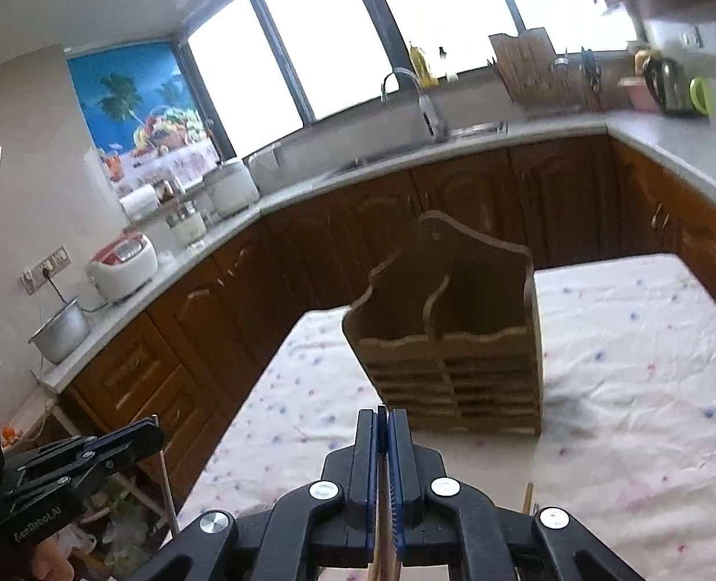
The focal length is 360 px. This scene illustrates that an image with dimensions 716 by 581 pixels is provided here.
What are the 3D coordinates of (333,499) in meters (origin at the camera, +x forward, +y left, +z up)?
(0.071, 0.006, -0.047)

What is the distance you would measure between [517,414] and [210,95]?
2.226 meters

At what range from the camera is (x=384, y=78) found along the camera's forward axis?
1.345 meters

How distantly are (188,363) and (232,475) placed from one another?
2.651 ft

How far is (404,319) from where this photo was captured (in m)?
0.296

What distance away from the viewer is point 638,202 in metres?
0.653

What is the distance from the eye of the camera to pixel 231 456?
1.168ft

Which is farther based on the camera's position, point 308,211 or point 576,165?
point 308,211

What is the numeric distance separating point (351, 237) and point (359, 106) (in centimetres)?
68.7

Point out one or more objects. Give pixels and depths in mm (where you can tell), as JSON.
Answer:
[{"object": "pot", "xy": [60, 330]}, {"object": "rice cooker", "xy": [122, 272], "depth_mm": 966}]

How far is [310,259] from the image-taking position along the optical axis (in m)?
1.410

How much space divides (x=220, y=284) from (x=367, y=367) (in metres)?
1.040

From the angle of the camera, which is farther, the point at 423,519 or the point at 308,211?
the point at 308,211

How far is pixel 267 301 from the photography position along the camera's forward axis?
1.380m

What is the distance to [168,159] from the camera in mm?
1631

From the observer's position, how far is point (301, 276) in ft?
4.826

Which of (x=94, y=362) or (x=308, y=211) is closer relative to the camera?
(x=94, y=362)

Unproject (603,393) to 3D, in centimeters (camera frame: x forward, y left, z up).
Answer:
(24.1, -20.9, -8.3)
